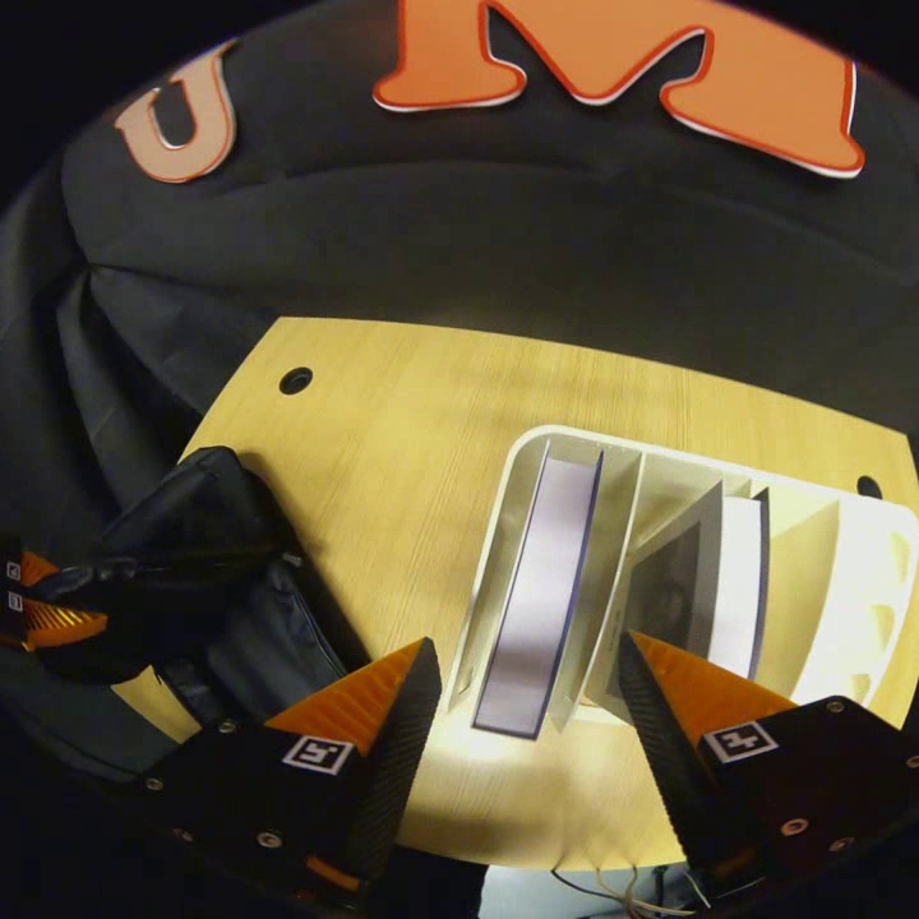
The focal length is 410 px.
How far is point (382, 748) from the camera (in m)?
0.078
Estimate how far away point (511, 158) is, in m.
0.249
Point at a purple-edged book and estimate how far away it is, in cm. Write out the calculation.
Position in the image: (543, 594)
Opposite edges: (511, 581), (577, 599)
Apparent size = √((577 − 511)² + (599 − 581)²) = 68 px
Physical size ≈ 3.4 cm
Depth = focal length × physical size / apparent size = 410 × 3.4 / 68 = 20.5 cm
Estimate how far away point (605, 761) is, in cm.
29.8
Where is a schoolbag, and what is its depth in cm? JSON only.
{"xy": [204, 562], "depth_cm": 34.0}
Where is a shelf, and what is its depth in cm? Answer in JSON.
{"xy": [843, 613], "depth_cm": 21.8}
